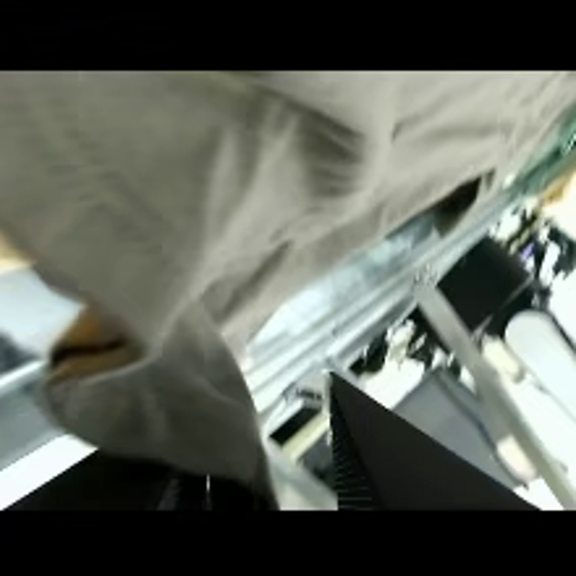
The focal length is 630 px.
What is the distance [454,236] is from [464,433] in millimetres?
1033

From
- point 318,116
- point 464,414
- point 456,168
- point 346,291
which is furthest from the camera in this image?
point 464,414

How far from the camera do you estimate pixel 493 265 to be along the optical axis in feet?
2.323

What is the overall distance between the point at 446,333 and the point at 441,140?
289 millimetres

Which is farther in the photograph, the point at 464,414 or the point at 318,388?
the point at 464,414

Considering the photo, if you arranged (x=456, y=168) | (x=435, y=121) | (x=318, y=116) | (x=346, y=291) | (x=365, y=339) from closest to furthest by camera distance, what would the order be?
(x=318, y=116), (x=435, y=121), (x=456, y=168), (x=346, y=291), (x=365, y=339)

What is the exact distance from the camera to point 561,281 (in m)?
2.761

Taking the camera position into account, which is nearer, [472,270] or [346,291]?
[346,291]

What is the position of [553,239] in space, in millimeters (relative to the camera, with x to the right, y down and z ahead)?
(1196, -218, 2865)

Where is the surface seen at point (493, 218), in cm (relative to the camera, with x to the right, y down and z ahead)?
(24.7, -8.4, 76.4)

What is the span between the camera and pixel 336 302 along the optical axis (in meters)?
0.447

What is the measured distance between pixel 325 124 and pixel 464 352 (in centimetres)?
40.3

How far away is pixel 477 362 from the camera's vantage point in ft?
1.762

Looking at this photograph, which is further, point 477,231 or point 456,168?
point 477,231

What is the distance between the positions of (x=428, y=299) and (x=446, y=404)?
1.092m

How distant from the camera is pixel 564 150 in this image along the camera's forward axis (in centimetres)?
85.0

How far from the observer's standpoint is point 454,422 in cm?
159.2

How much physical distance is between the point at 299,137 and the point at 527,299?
58.5cm

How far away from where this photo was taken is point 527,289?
2.322 feet

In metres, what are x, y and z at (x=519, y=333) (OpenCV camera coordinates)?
(0.259, 0.051, 0.709)

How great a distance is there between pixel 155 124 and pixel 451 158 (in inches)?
8.42

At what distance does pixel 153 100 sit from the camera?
14.9cm

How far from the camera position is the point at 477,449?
1.561m
